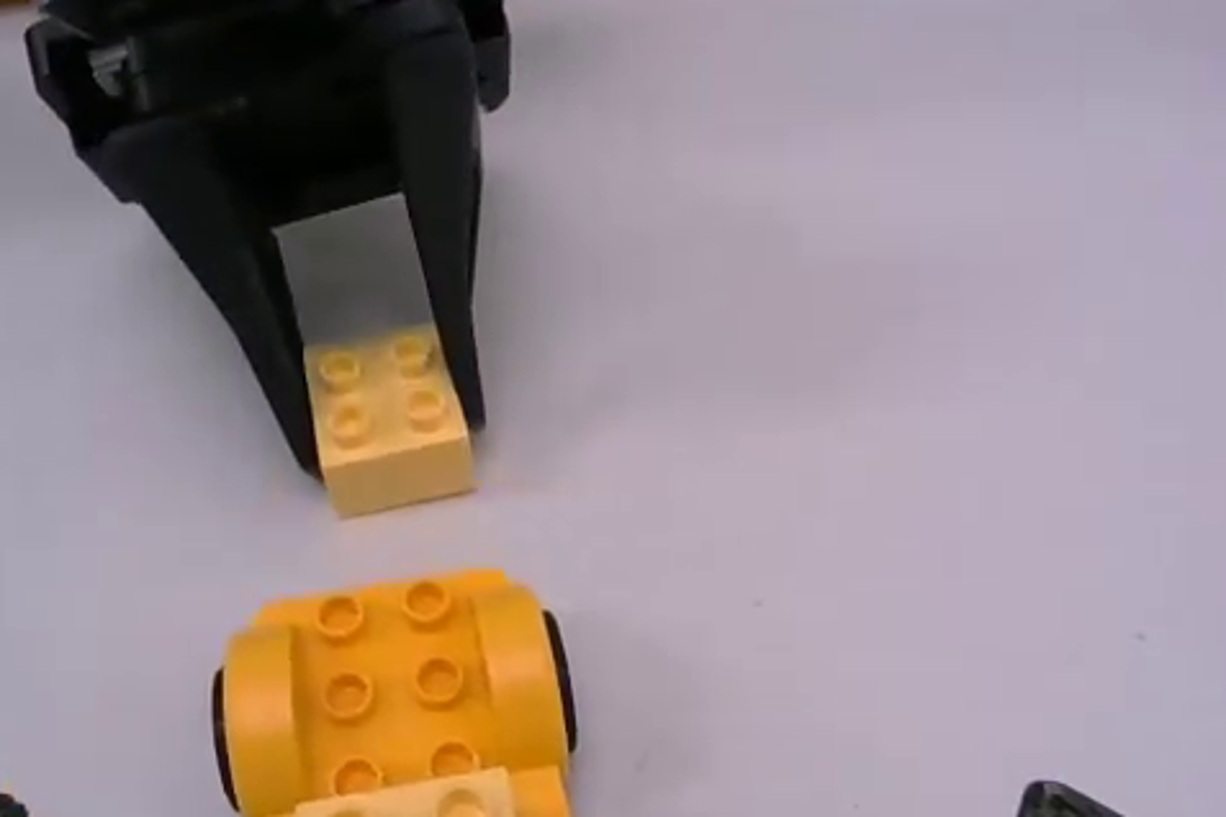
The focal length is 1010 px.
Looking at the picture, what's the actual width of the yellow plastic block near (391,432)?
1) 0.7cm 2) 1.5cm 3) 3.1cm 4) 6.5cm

3

